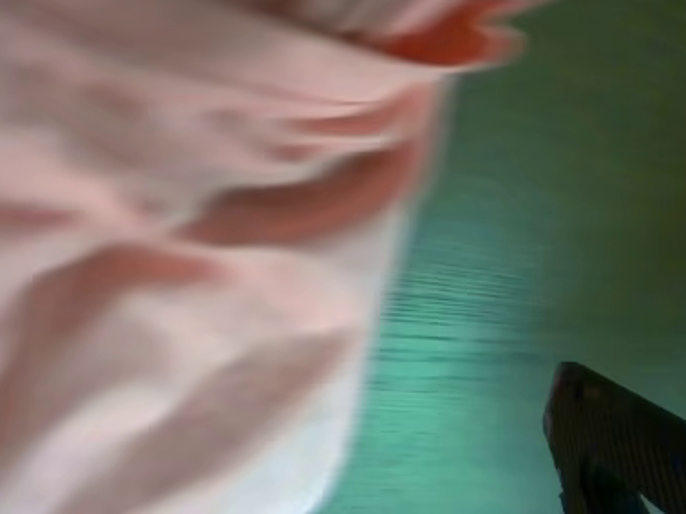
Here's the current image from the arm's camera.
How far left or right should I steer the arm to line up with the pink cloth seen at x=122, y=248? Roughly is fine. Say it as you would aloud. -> left: thirty-one millimetres
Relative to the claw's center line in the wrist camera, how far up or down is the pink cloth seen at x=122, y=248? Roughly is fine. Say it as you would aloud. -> up: four millimetres
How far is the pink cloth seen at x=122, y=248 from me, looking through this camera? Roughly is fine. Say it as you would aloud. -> one hundred twenty-eight millimetres
